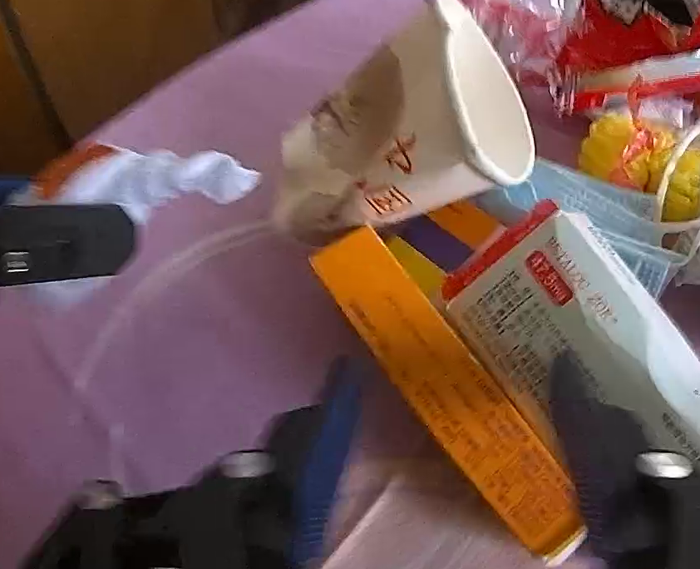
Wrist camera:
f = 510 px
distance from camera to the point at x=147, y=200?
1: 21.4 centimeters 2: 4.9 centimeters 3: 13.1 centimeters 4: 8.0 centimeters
3

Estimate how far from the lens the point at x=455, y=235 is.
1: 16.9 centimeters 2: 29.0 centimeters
1

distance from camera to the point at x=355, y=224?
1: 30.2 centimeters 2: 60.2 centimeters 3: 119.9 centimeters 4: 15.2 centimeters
4

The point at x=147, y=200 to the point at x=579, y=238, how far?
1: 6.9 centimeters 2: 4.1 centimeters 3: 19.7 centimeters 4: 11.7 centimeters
4

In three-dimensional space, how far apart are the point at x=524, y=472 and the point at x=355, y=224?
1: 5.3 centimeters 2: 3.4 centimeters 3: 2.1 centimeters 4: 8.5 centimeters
4

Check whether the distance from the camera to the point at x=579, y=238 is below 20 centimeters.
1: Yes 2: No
1

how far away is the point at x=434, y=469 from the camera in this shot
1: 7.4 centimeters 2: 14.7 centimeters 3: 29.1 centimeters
2

